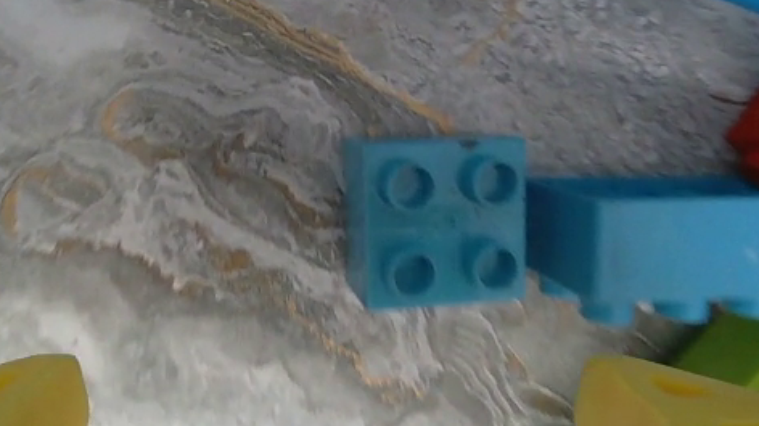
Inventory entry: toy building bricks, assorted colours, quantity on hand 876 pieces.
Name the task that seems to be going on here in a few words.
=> Picking up toy bricks
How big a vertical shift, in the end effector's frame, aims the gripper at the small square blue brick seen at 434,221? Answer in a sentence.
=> In the eye-in-hand camera, the up/down gap between the gripper's aim and the small square blue brick seen at 434,221 is 1.0 cm up.
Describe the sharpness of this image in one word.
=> Blurry
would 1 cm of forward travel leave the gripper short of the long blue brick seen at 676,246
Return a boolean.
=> true
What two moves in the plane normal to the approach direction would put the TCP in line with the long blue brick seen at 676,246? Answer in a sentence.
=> The end effector points straight at the long blue brick seen at 676,246 after shifting 6.2 cm to the right and 0.8 cm up.
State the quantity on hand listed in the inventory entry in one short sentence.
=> The quantity on hand is 876 pieces.
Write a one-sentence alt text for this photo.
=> Blue toy building bricks lie on a grey marbled surface, with yellow gripper tips at the bottom edge.
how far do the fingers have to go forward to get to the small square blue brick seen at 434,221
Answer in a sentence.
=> The fingertips would come level with the small square blue brick seen at 434,221 after a forward move of 3.2 cm.
